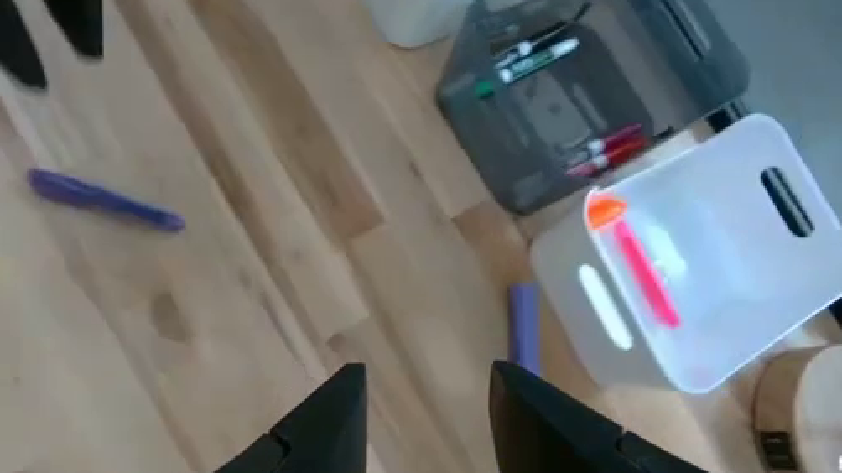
For the fingers to line up with the purple highlighter located at x=61, y=188, the hand should shift 7.8 inches left.
The gap from the gripper tips to the pink marker is around 14.1 inches.
The purple highlighter located at x=61, y=188 lies ahead of the gripper tips, along the gripper axis, by 8.6 inches.
